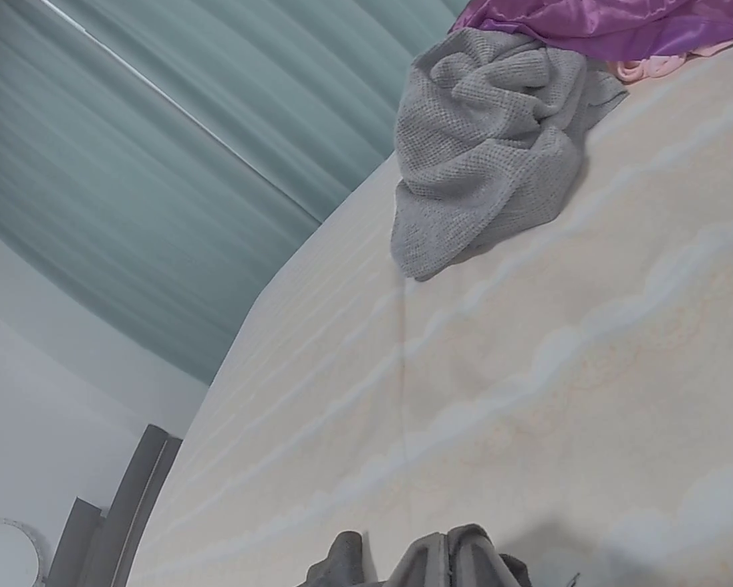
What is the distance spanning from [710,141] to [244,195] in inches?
68.76

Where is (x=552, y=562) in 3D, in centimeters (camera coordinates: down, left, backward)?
(7.8, -5.2, -7.1)

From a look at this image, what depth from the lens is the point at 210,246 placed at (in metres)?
1.833

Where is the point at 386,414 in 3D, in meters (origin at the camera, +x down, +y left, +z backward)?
(0.069, -0.010, -0.190)

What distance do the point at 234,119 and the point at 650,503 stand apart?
5.674 feet

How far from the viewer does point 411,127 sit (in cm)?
23.7

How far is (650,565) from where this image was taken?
1.97 inches

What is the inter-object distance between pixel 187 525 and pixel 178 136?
162.7cm

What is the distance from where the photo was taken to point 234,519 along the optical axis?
0.282 m

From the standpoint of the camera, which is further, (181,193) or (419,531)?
(181,193)

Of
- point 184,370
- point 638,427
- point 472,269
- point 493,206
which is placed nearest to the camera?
point 638,427

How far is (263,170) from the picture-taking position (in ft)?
5.145

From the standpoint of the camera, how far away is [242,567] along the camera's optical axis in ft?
0.710

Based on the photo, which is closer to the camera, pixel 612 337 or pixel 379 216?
pixel 612 337

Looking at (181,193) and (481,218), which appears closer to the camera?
(481,218)

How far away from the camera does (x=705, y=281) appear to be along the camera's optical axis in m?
0.085

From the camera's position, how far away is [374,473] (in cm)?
16.5

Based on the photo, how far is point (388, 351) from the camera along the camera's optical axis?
0.237 meters

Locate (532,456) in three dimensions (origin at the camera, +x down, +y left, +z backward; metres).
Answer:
(0.056, -0.057, -0.101)

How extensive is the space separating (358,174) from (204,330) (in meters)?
1.408

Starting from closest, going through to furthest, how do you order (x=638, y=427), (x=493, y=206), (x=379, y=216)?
(x=638, y=427)
(x=493, y=206)
(x=379, y=216)

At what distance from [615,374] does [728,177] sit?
0.110m

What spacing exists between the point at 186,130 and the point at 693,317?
1849 millimetres
